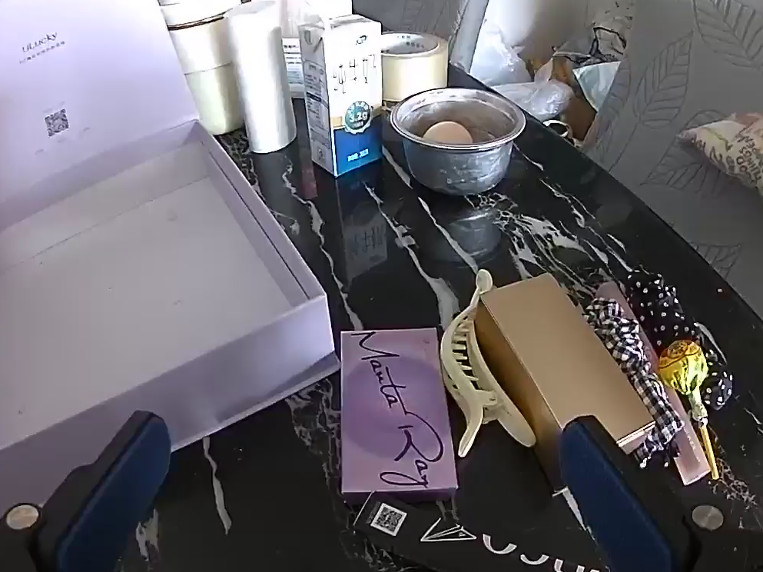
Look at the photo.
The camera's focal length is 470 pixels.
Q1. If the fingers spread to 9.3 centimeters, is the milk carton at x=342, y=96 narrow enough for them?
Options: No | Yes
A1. Yes

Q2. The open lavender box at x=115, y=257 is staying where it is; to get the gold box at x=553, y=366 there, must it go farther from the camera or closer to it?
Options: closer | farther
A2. farther

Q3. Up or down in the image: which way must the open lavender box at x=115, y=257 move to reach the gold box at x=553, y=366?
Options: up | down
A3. down

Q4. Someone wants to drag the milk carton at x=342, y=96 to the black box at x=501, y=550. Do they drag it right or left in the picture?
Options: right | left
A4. right

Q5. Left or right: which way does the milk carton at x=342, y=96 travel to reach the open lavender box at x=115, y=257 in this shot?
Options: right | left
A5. left

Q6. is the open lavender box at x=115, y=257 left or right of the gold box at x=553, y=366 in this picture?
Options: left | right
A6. left

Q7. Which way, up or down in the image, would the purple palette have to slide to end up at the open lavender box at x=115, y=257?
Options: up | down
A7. up

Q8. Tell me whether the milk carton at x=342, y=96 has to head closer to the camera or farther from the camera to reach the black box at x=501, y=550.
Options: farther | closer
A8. closer

